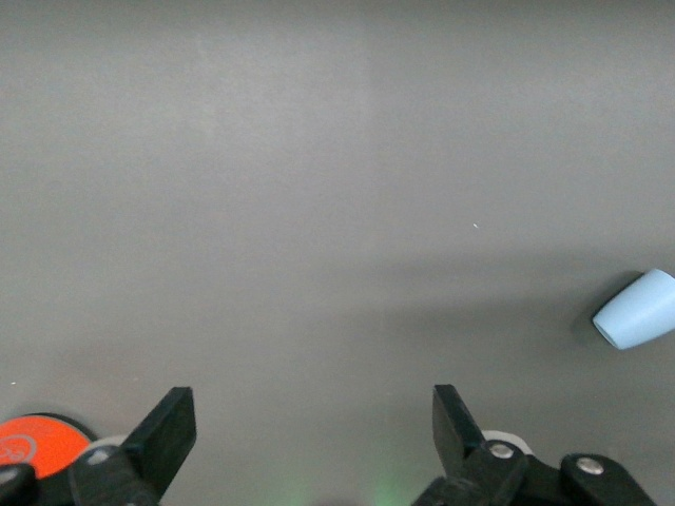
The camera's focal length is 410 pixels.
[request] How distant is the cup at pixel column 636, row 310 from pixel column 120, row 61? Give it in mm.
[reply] 741 mm.
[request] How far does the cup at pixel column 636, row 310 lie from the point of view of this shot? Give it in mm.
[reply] 534 mm.
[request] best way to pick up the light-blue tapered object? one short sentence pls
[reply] Close the fingers gently across its sides, since it's lying down and could roll.
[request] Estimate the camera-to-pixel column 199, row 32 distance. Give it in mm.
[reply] 507 mm.
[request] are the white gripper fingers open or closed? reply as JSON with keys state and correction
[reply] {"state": "open", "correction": "the fingers are black, not white"}
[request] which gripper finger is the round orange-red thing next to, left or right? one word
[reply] Left
